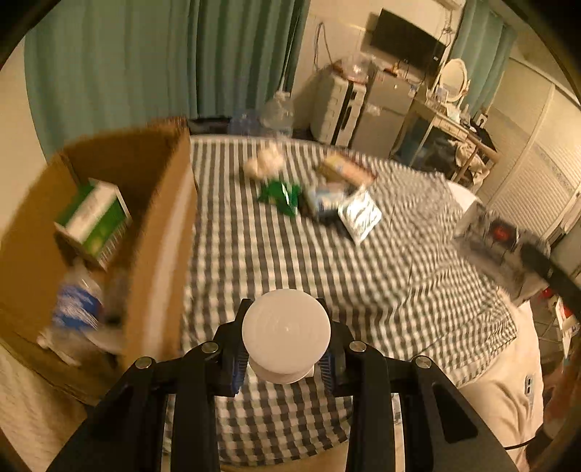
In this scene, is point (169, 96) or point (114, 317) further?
point (169, 96)

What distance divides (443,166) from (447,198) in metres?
1.396

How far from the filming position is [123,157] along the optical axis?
22.4cm

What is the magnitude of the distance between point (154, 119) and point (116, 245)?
4.498 feet

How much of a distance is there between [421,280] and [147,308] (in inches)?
14.82

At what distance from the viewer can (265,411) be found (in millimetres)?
194

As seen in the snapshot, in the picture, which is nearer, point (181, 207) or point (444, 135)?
point (181, 207)

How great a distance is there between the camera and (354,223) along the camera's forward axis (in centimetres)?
34.4

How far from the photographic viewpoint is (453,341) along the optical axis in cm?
25.8

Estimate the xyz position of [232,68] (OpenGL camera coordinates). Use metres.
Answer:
(-0.406, 1.516, -1.395)

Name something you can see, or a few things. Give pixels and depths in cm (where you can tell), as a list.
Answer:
- green-and-white carton [94,222]: 20.3 cm
- cardboard box [160,232]: 15.7 cm
- white bottle [286,329]: 7.5 cm
- checked cloth [254,261]: 30.0 cm
- clear water bottle [78,309]

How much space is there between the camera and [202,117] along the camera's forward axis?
1.729 meters

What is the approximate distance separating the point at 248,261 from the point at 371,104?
1665 millimetres

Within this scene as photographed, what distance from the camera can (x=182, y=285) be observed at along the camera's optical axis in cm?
23.4

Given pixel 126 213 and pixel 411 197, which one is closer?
pixel 126 213

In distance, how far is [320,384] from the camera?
0.218 meters

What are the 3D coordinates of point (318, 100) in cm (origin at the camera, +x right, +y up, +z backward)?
(30.3, 119.9, -150.9)

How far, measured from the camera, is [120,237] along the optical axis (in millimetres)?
268
